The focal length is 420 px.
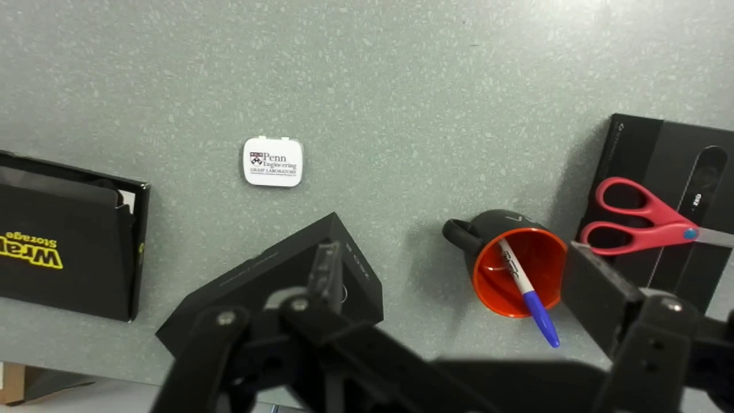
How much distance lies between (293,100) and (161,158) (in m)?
0.154

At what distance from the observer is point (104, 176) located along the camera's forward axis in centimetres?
44.0

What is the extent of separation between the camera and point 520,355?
50.8cm

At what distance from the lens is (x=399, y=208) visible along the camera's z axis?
1.496ft

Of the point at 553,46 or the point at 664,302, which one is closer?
the point at 664,302

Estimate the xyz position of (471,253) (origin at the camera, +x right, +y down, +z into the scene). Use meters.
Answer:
(0.094, 0.042, 0.388)

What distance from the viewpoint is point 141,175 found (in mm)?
448

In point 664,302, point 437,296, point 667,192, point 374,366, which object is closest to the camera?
point 374,366

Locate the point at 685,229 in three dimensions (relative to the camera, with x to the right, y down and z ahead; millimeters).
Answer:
(273, 18, 364)

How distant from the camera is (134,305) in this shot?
0.479 metres

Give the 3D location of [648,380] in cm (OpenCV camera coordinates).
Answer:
(5.2, 3.2, 7.9)

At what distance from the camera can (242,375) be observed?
0.109 metres

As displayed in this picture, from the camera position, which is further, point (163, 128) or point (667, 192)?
point (163, 128)

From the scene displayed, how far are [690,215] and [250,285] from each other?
15.81 inches

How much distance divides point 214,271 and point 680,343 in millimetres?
461

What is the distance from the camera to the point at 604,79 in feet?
1.362

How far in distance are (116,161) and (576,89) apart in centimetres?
47.8

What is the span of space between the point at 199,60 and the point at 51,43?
0.144m

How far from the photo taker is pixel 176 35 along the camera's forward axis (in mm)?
406

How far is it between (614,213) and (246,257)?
1.226 ft

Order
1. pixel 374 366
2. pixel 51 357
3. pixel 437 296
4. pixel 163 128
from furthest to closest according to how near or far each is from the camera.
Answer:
pixel 51 357 → pixel 437 296 → pixel 163 128 → pixel 374 366

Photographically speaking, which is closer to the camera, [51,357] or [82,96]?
[82,96]

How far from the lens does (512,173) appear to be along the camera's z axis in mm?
443
